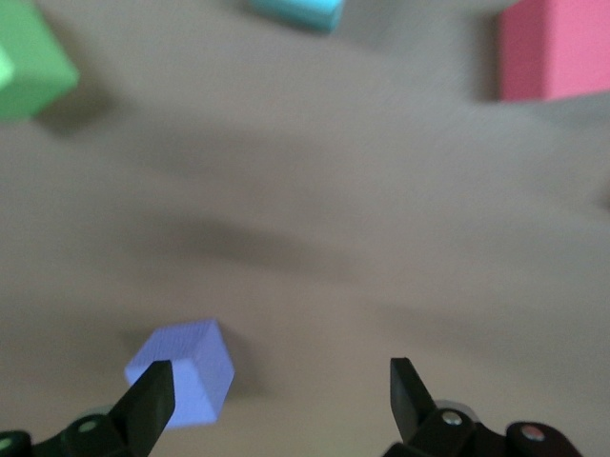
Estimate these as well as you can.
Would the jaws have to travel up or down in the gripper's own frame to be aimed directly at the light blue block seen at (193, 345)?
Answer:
It's down in the gripper's frame.
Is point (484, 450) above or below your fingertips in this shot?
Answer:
In the shot, point (484, 450) is below the fingertips.
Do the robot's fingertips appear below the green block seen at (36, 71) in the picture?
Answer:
Yes.
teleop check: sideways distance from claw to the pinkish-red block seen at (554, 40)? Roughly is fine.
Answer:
From here, 14 centimetres right.
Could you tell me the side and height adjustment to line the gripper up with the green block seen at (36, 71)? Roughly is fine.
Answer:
Translate 17 centimetres left and 16 centimetres up.
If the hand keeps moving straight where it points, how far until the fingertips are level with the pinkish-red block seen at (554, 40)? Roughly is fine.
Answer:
5 centimetres more.
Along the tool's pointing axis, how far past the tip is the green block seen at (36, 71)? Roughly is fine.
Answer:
Roughly 10 centimetres.
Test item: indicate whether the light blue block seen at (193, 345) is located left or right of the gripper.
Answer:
Left, as far as I can tell.
